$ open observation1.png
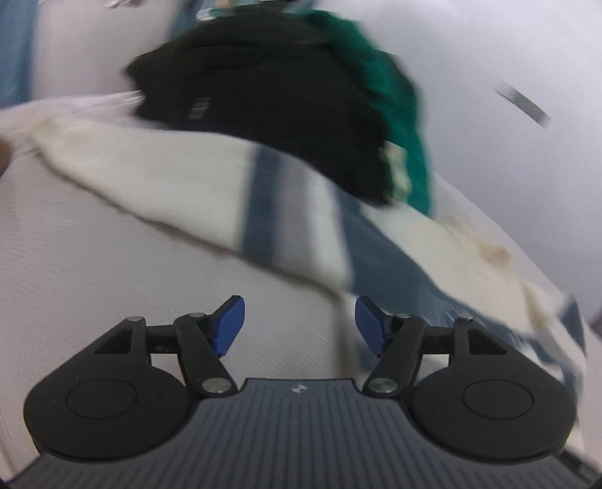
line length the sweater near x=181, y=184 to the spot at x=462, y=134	1584mm
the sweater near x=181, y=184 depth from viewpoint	274mm
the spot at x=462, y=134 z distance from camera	1332mm
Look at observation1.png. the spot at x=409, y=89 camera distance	412mm
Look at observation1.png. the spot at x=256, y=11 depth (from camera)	302mm
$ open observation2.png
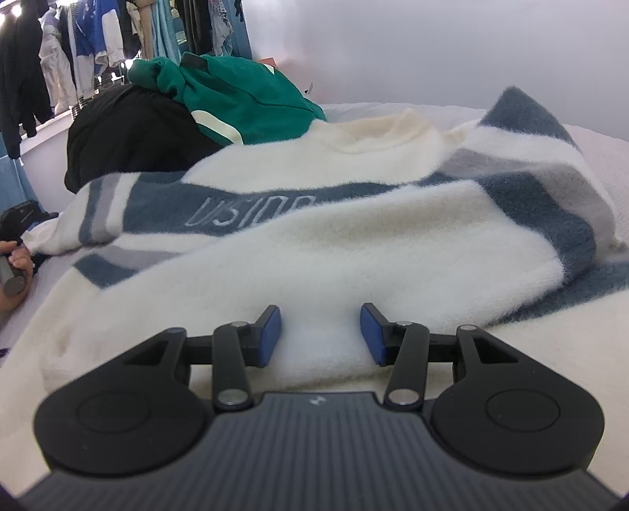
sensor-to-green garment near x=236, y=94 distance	430mm
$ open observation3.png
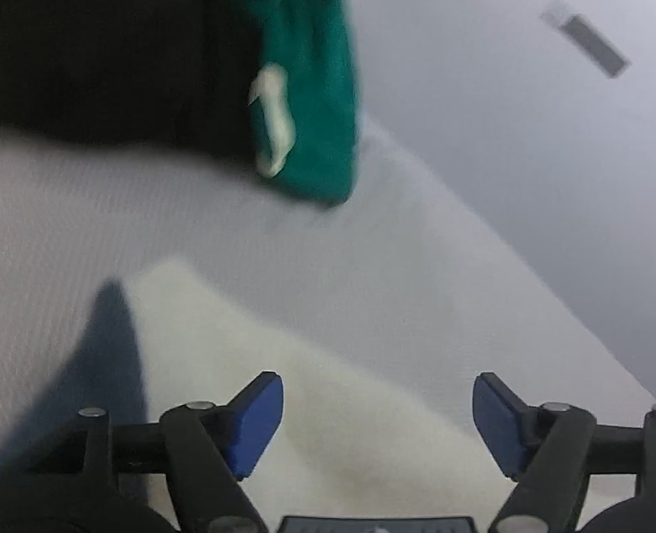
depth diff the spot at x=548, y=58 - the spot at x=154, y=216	1036mm
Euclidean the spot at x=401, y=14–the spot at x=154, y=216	1471mm
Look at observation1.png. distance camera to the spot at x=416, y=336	85mm
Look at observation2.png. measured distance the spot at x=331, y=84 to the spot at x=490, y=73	991mm
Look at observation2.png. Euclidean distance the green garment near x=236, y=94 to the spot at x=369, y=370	470mm
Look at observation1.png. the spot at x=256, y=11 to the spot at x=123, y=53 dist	1924mm
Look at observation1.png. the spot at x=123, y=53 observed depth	1412mm
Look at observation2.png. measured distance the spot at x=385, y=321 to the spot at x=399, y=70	1694mm
